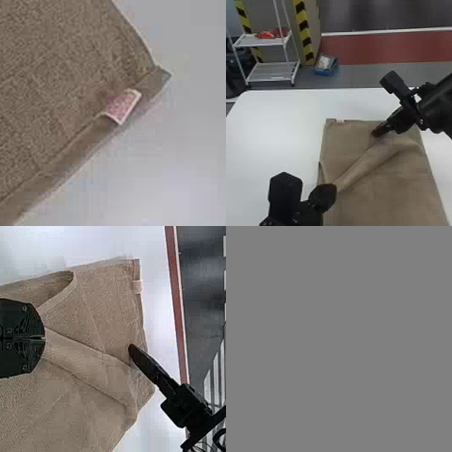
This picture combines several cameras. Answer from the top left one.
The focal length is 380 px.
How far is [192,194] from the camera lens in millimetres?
318

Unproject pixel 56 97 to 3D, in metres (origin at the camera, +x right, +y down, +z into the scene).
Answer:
(-0.039, -0.010, 0.249)

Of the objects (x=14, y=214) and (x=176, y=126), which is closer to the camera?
(x=14, y=214)

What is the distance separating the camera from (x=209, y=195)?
330mm

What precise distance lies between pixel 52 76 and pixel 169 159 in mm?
122

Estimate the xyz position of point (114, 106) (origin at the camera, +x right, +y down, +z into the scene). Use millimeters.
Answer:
(0, -4, 259)

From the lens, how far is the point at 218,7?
393 millimetres

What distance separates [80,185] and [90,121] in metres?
0.04

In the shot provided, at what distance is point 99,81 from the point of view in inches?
10.61

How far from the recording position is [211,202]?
32.9cm

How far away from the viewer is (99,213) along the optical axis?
0.26 metres

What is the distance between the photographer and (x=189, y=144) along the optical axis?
1.075ft

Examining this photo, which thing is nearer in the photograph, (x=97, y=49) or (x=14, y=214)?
(x=14, y=214)

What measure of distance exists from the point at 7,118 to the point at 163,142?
135 millimetres

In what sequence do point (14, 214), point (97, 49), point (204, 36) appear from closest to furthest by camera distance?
point (14, 214), point (97, 49), point (204, 36)

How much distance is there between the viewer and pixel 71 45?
10.39 inches

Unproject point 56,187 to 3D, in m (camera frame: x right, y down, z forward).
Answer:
(-0.036, 0.047, 0.231)

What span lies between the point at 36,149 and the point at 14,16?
88mm

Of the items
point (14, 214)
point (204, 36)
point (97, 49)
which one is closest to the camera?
point (14, 214)

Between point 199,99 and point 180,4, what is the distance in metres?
0.09

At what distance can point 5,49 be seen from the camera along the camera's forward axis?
0.24 m

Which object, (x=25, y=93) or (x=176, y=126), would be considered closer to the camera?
(x=25, y=93)
